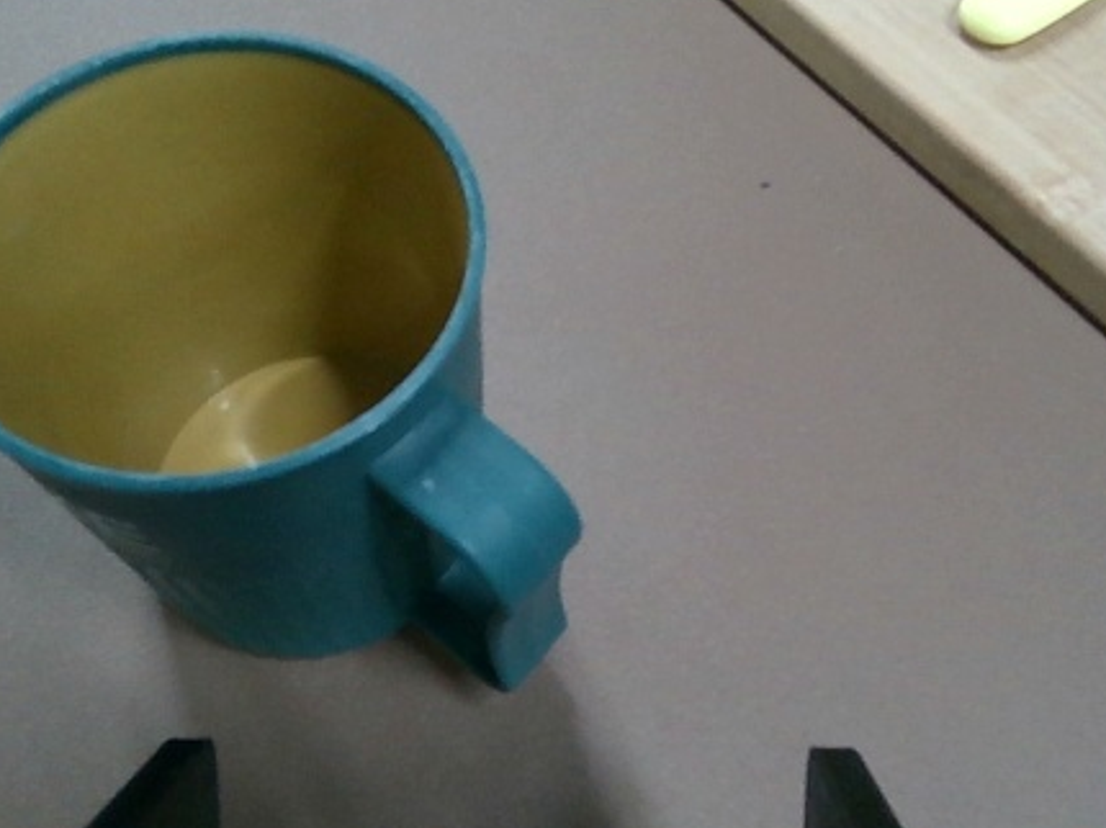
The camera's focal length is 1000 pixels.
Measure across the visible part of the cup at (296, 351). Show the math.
Physical span ≈ 11.1 cm
Endpoints: (15, 103), (556, 582)
Span in the image = √((556 - 15)² + (582 - 103)²) = 723 px
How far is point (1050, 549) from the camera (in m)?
0.234
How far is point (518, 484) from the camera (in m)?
0.142
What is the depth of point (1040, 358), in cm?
25.9
